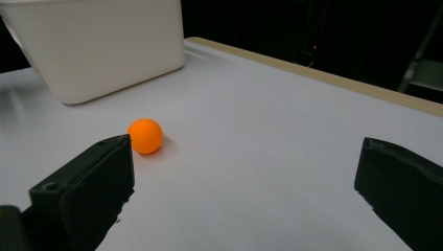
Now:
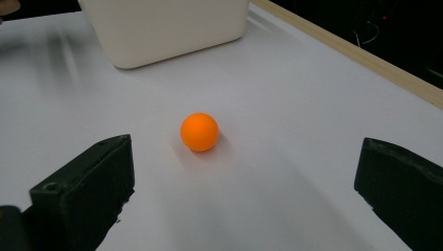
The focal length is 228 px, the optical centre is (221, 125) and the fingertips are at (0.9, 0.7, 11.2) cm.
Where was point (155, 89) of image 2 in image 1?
[104, 116]
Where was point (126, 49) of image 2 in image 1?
[72, 84]
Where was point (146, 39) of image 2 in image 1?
[91, 73]
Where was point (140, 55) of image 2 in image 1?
[87, 89]
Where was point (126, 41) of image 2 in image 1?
[71, 76]
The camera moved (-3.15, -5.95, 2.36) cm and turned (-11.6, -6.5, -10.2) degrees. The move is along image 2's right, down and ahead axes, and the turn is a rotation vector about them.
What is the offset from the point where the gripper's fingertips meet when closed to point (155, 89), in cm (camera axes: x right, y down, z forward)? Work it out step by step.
In image 1: (104, 116)
Lens distortion: small
Corrected for the turn = (104, 116) rotated by (11.6, 6.5, 10.2) degrees = (139, 52)
Parallax in y = 52 - 89 = -37 px
Pixels from centre = 52 - 125 = -73 px
Depth = (focal length × move down - pixels from centre × move ahead) / parallax = (228 × (-5.95) - (-73) × 2.36) / (-37) = (-1356.6 - (-172.28)) / (-37) = -1184.32 / (-37) = 32.0 cm
Right of the camera = (x - centre x) × depth / focal length = (155 - 221) × 32.0 / 228 = -9.3 cm
Down from the camera = (y - centre y) × depth / focal length = (89 - 125) × 32.0 / 228 = -5.1 cm
Offset = (right, down, depth) - fingertips = (-9.3, -5.1, 32.0) - (0.9, 0.7, 11.2) = (-10.2, -5.8, 20.8) cm
Would closing now pinch that exact spot? no
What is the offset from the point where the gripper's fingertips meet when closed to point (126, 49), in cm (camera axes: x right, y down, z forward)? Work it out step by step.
In image 1: (72, 84)
Lens distortion: small
Corrected for the turn = (72, 84) rotated by (11.6, 6.5, 10.2) degrees = (111, 14)
Parallax in y = 14 - 49 = -35 px
Pixels from centre = 14 - 125 = -111 px
Depth = (focal length × move down - pixels from centre × move ahead) / parallax = (228 × (-5.95) - (-111) × 2.36) / (-35) = (-1356.6 - (-261.96)) / (-35) = -1094.64 / (-35) = 31.3 cm
Right of the camera = (x - centre x) × depth / focal length = (126 - 221) × 31.3 / 228 = -13.0 cm
Down from the camera = (y - centre y) × depth / focal length = (49 - 125) × 31.3 / 228 = -10.4 cm
Offset = (right, down, depth) - fingertips = (-13.0, -10.4, 31.3) - (0.9, 0.7, 11.2) = (-13.9, -11.1, 20.1) cm
Would closing now pinch that exact spot? no
